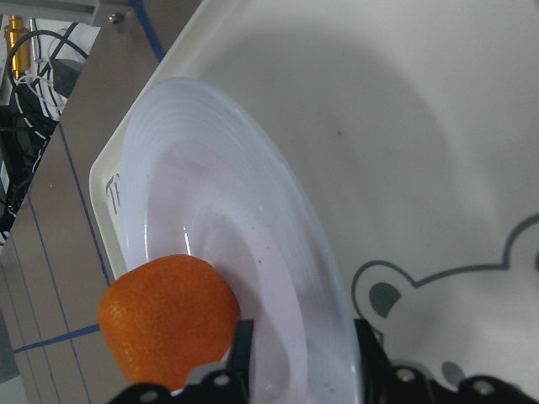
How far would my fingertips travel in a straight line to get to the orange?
The orange lies roughly 7.0 cm from the fingertips.
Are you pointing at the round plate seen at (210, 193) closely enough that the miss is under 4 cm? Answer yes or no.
No.
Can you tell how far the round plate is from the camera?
The range from the camera to the round plate is 20.8 cm.
